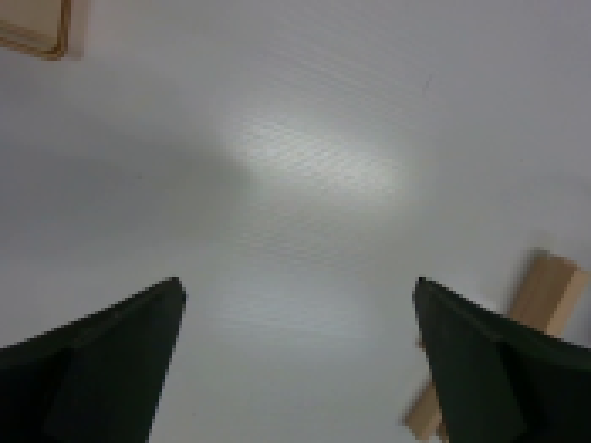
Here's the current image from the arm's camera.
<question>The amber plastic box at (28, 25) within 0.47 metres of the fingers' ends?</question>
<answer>Yes.</answer>
